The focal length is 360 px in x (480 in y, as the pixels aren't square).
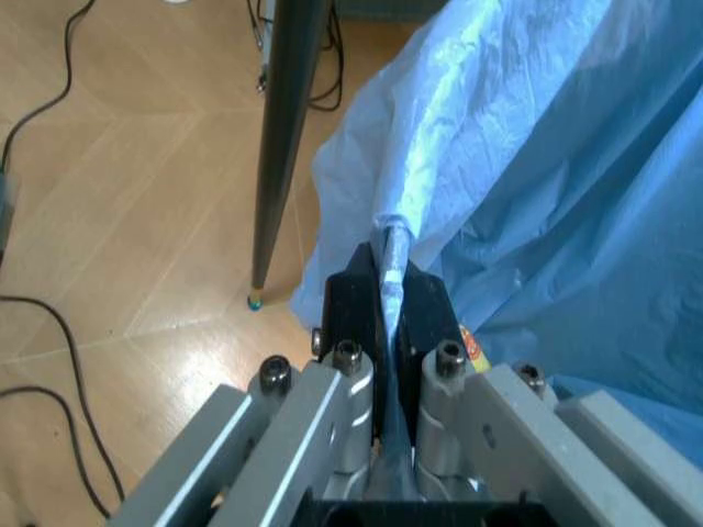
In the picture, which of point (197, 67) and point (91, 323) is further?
point (197, 67)

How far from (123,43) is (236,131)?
1.038ft

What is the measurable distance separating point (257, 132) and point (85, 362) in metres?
0.531

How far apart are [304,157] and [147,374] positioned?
20.27 inches

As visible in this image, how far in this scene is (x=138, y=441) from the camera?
694 millimetres

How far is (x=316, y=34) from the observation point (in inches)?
11.94

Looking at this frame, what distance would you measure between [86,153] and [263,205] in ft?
1.864

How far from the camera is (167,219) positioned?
0.800 meters

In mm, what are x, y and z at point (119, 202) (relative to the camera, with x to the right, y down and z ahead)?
(-510, -109, 782)

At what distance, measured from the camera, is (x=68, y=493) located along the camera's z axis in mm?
649

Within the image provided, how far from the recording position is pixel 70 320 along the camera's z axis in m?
0.710

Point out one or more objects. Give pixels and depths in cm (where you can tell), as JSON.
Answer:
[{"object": "table leg", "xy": [283, 143], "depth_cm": 39.4}, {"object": "crinkled light-blue bag", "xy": [548, 166]}]

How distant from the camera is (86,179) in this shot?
774 mm

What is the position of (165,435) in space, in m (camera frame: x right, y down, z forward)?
(-0.367, 0.249, 0.705)

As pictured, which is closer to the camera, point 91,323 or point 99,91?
point 91,323

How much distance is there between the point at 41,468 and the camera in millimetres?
648

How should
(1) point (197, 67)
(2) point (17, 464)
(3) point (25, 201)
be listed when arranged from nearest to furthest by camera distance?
(2) point (17, 464)
(3) point (25, 201)
(1) point (197, 67)

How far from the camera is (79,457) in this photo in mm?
665
